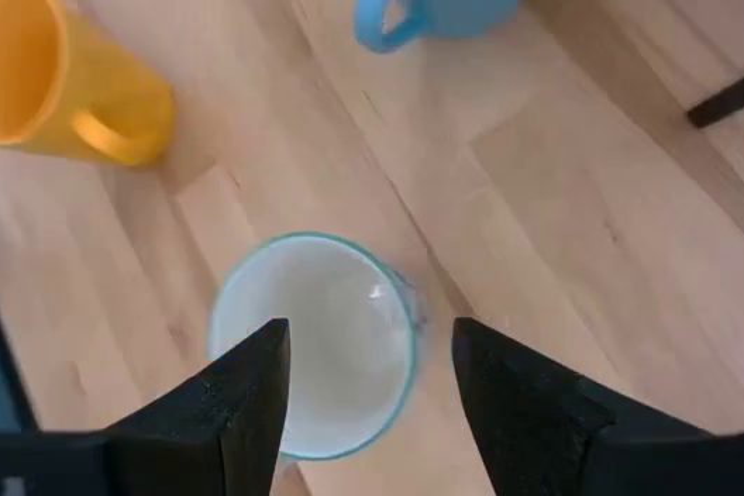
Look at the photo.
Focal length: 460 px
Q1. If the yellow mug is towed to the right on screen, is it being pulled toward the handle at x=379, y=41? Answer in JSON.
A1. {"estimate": "yes"}

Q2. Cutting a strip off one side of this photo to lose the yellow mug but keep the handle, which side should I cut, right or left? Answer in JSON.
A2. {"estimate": "left"}

